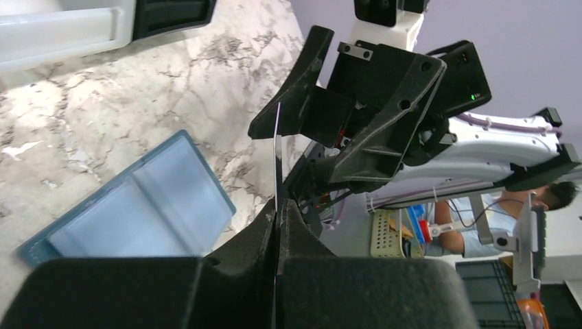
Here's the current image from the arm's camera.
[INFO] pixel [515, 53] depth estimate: 596 millimeters
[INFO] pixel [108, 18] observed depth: 197 millimeters
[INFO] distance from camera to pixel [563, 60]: 575 millimeters
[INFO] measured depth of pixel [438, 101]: 300 millimeters
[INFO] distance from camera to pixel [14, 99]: 177 millimeters
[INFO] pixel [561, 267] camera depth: 2617 millimeters
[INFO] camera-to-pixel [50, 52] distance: 171 millimeters
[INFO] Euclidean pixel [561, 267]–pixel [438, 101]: 3354 millimeters
